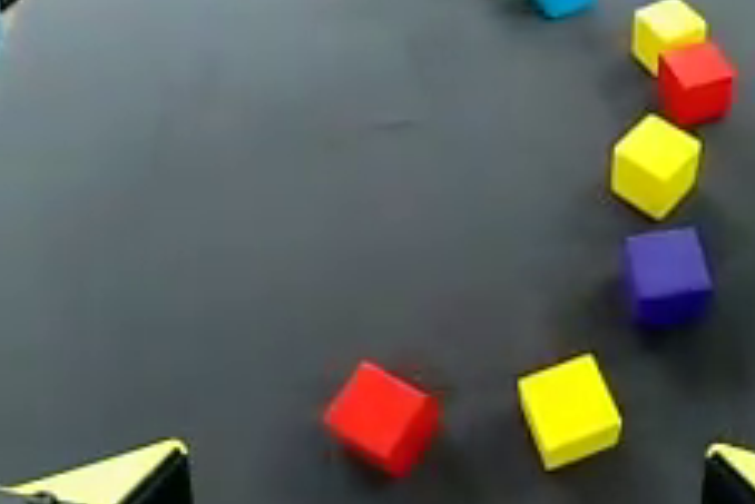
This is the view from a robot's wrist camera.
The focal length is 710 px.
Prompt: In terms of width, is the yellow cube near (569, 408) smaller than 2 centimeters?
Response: no

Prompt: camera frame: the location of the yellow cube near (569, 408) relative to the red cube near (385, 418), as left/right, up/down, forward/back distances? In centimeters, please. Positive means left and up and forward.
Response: [-6.8, 0.5, -0.7]

